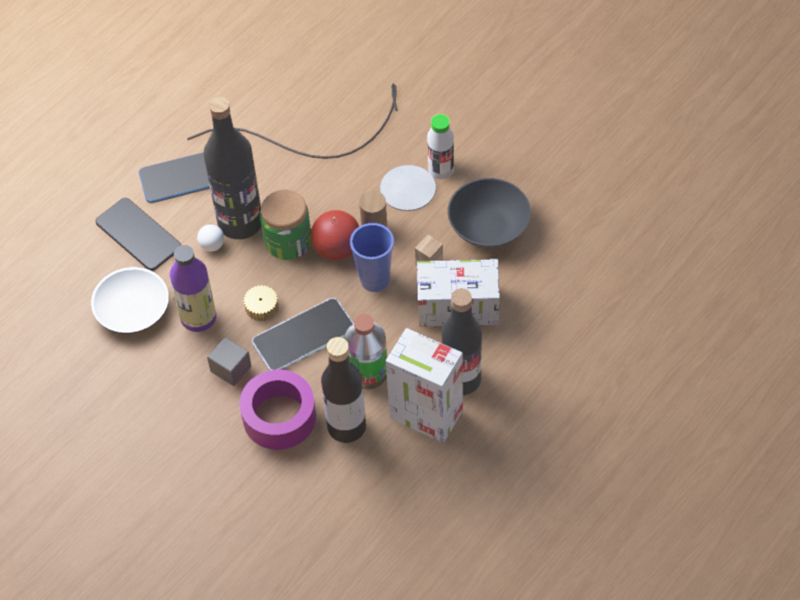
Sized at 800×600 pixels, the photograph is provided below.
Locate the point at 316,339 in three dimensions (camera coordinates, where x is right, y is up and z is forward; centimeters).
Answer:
(-13.1, -6.2, 286.7)

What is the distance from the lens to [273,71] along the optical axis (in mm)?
3179

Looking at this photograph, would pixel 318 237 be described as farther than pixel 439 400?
Yes

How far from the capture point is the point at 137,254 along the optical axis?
296.6 cm

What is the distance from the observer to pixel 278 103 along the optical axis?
313.9cm

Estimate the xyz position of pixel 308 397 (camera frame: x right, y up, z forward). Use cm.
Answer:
(-13.8, -14.7, 276.4)

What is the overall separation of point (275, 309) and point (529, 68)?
64.8 centimetres

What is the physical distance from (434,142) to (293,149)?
0.26 meters

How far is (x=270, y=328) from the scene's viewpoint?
2.88 m

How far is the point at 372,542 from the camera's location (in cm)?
268.2

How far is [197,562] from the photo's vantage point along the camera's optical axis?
2.67 meters

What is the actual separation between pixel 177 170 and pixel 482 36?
1.940 ft

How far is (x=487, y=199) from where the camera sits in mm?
3000

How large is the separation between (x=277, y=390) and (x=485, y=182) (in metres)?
0.50

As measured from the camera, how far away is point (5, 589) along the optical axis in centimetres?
266.0

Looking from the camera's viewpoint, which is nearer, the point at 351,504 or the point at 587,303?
the point at 351,504

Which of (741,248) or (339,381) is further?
(741,248)

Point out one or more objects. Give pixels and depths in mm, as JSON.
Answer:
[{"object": "ball", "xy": [210, 238], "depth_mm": 2942}, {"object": "box", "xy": [425, 385], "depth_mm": 2649}]
